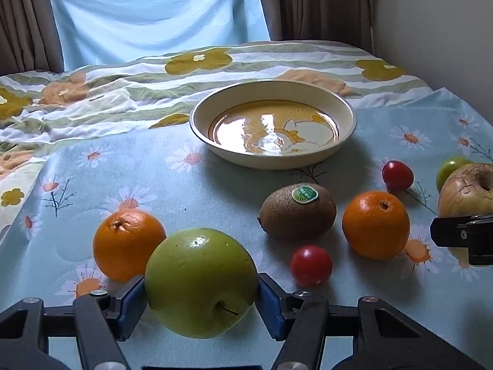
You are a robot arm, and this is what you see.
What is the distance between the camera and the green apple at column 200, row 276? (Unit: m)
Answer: 0.123 m
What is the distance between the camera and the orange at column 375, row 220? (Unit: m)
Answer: 0.205 m
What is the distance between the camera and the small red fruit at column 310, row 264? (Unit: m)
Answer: 0.209 m
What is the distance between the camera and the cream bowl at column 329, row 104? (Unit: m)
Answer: 0.371 m
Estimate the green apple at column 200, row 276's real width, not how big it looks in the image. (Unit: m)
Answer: 0.049 m
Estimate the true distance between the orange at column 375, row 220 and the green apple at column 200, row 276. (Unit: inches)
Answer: 6.1 in
